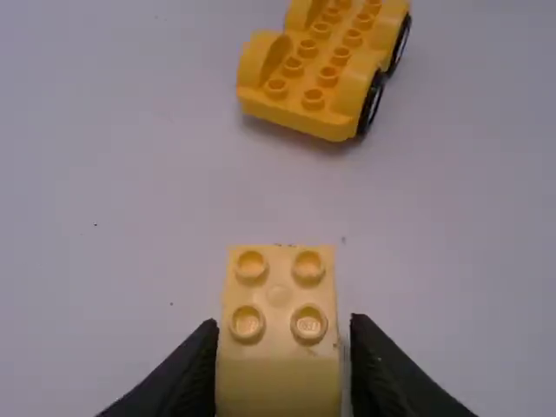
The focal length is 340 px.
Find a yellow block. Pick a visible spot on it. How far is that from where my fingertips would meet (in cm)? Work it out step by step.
Where the fingertips would meet: at (287, 334), depth ~ 9.5 cm
Yellow block: at (279, 339), depth ~ 8.5 cm
Forward = object depth - fingertip depth = 8.5 - 9.5 = -1.0 cm
Right of the fingertips ~ -0.2 cm
Down from the fingertips ~ -0.3 cm
Total distance = sqrt(forward**2 + right**2 + down**2) = sqrt((-1.0)**2 + (-0.2)**2 + (-0.3)**2) = 1.1 cm
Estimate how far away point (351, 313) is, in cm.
10.1
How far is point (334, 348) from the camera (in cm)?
8.5
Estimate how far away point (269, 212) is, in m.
0.13
